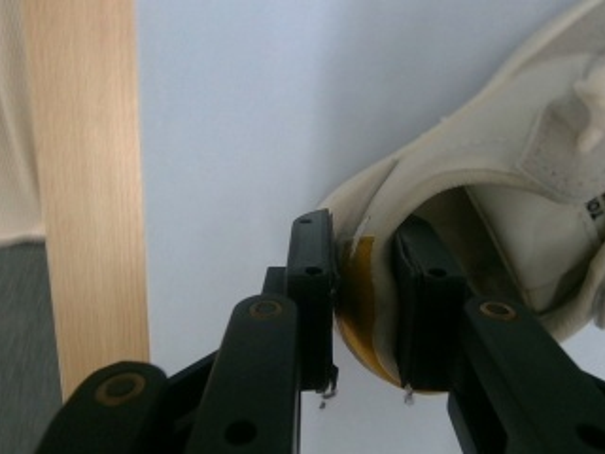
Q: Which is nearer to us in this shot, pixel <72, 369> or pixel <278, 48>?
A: pixel <278, 48>
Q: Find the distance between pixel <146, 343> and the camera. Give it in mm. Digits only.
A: 175
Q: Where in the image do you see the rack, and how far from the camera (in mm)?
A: No rack in this image.
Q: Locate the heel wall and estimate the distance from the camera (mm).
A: <362, 275>, 90 millimetres
